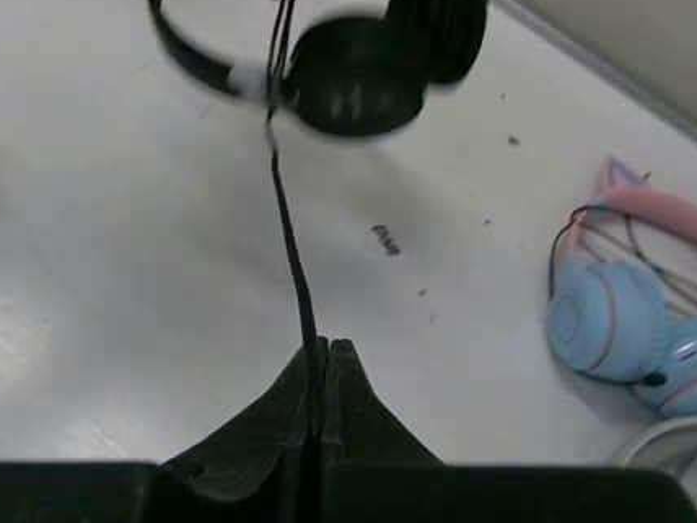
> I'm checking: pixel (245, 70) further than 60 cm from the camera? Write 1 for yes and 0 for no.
0
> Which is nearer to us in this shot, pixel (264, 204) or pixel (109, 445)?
pixel (109, 445)
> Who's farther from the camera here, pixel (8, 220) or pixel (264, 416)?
pixel (8, 220)
